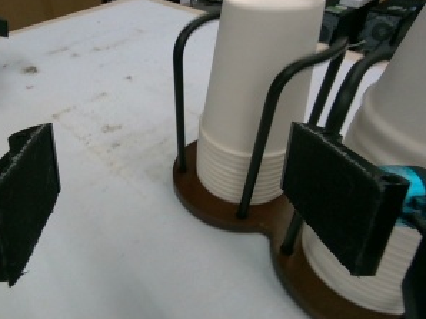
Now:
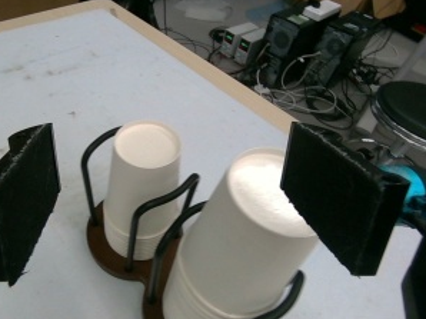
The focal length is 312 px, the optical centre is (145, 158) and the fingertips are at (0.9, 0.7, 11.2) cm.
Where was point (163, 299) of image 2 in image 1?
[306, 248]
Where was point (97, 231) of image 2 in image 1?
[188, 177]
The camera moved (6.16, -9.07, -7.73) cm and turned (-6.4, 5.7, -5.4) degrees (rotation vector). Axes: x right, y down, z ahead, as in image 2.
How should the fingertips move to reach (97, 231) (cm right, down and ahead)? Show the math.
In image 1: (188, 177)
Lens distortion: small
With the camera's turn undone = (188, 177) rotated by (6.4, -5.7, 5.4) degrees = (156, 145)
Shift in y = 145 - 231 = -86 px
Pixels from centre = 145 - 158 = -13 px
Depth = (focal length × move down - pixels from centre × move ahead) / shift = (312 × (-9.07) - (-13) × (-7.73)) / (-86) = (-2829.84 - 100.49) / (-86) = -2930.33 / (-86) = 34.1 cm
Right of the camera = (x - centre x) × depth / focal length = (97 - 145) × 34.1 / 312 = -5.2 cm
Down from the camera = (y - centre y) × depth / focal length = (231 - 158) × 34.1 / 312 = 8.0 cm
From the fingertips = (right, down, depth) - fingertips = (-5.2, 8.0, 34.1) - (0.9, 0.7, 11.2) = (-6.1, 7.3, 22.9) cm
Between the fingers? no
